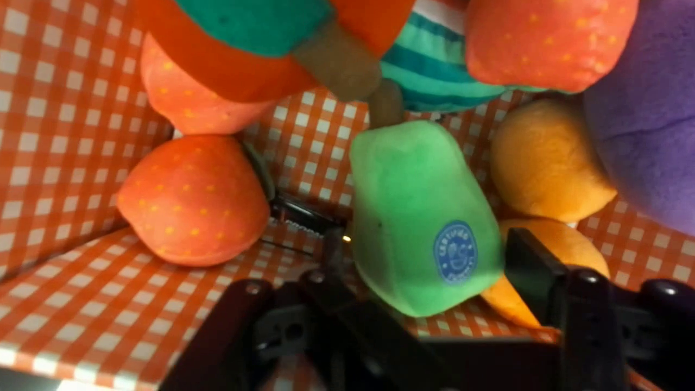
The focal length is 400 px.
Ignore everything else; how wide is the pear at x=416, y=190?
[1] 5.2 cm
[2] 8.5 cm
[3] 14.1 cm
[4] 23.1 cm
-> [1] 5.2 cm
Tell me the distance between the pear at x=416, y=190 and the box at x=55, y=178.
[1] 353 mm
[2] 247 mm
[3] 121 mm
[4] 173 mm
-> [3] 121 mm
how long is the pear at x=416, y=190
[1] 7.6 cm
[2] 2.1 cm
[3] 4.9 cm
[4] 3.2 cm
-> [1] 7.6 cm
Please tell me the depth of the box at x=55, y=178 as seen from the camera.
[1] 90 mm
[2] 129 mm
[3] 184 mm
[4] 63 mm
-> [2] 129 mm
